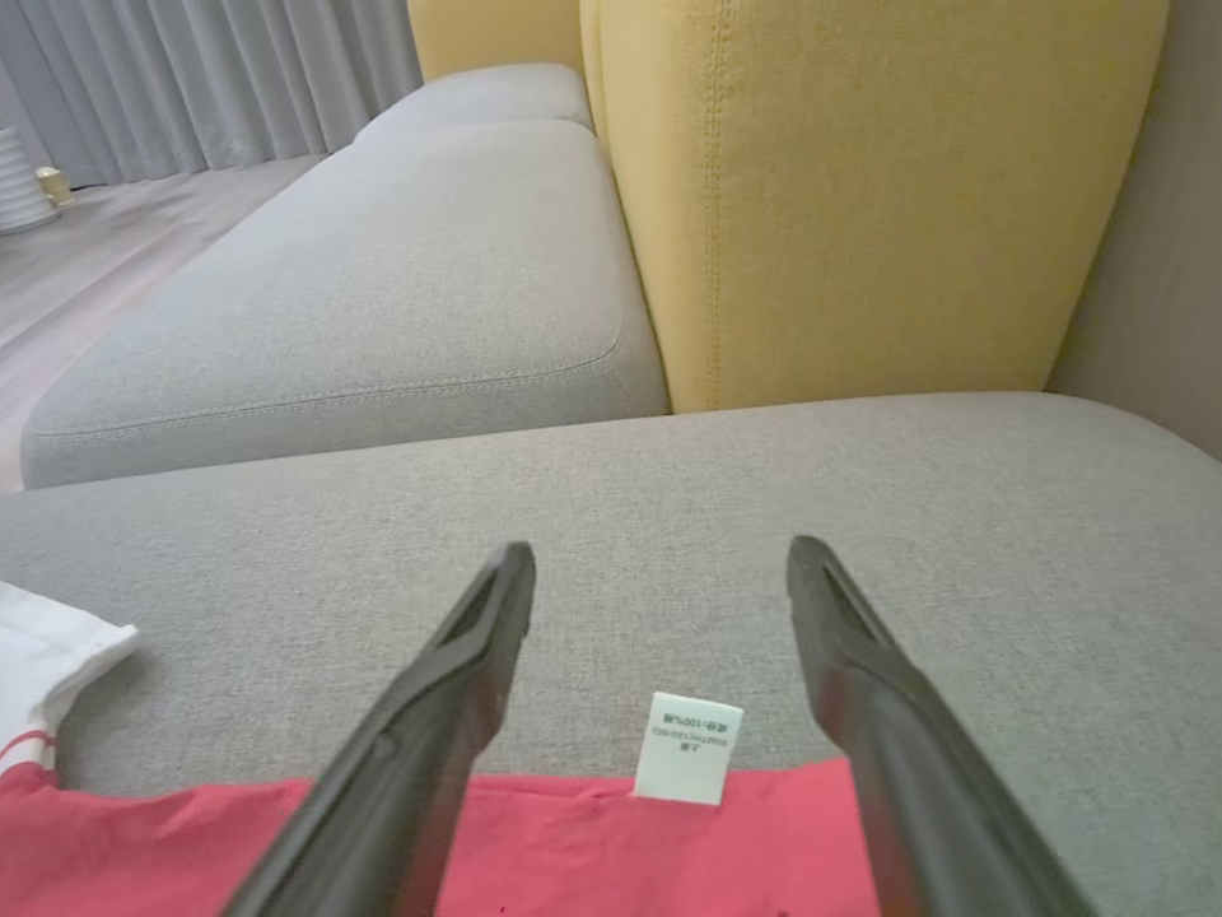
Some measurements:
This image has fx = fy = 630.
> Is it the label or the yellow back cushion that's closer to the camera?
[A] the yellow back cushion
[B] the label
[B] the label
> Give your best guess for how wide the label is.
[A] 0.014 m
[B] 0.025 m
[B] 0.025 m
